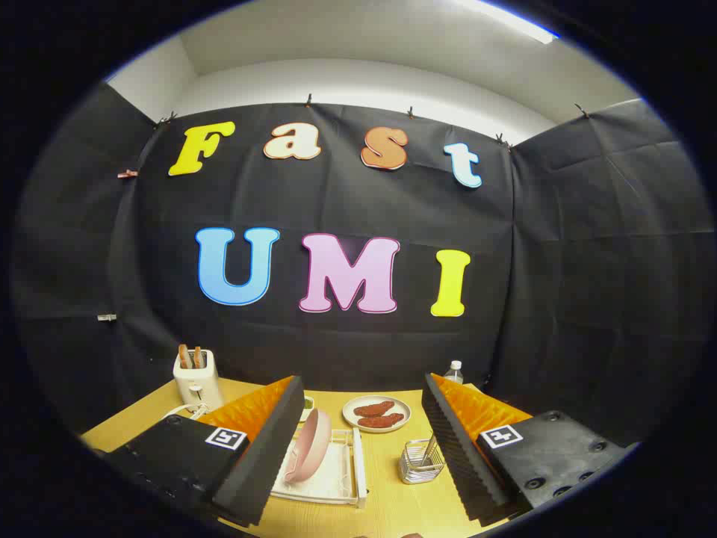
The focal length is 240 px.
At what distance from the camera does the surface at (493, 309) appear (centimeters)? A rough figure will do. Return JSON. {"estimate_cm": 93}
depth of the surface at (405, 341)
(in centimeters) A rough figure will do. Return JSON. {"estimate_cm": 86}
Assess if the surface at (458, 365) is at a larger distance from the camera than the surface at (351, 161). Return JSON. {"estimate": false}
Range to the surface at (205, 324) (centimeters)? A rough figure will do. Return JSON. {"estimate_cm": 75}
